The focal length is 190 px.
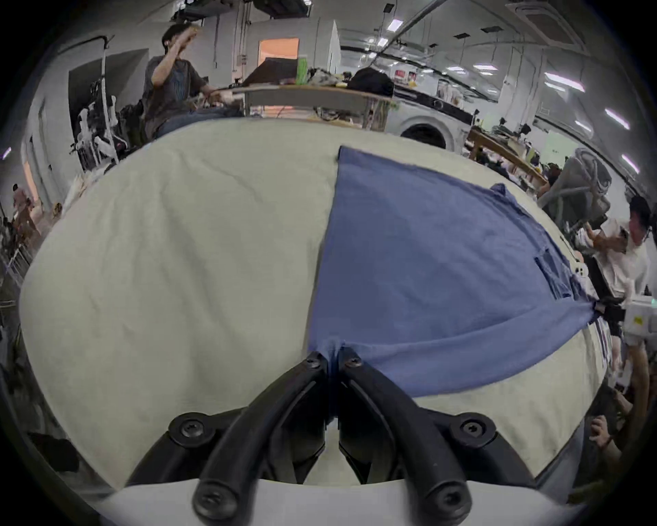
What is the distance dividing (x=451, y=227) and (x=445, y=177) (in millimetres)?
197

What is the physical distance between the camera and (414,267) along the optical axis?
0.577ft

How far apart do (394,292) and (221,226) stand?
18.4cm

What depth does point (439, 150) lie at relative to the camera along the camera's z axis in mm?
687

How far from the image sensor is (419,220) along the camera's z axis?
0.226 meters

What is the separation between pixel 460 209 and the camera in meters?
0.264

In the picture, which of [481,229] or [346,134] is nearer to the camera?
[481,229]

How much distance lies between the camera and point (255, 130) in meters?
0.492

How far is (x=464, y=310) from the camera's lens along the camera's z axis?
15.1 cm

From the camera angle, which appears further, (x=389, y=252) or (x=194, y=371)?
(x=389, y=252)

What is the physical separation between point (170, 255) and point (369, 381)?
0.671ft

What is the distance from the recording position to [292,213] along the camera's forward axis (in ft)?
0.701

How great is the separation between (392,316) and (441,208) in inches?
8.25

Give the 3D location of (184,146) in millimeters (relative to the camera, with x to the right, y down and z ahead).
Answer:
(-399, -324, 376)

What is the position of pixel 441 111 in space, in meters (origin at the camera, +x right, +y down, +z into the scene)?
(0.702, -0.944, 0.830)

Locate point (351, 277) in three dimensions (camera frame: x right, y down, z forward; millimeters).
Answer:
(19, 11, 160)

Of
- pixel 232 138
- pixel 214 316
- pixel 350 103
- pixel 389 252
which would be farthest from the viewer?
pixel 350 103

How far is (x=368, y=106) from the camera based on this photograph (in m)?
0.837

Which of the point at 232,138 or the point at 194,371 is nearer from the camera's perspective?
the point at 194,371

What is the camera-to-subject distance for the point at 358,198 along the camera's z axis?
246 mm

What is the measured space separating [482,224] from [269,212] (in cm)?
32.1

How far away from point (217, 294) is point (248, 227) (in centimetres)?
8.2

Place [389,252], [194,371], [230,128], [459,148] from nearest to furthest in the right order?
1. [194,371]
2. [389,252]
3. [230,128]
4. [459,148]
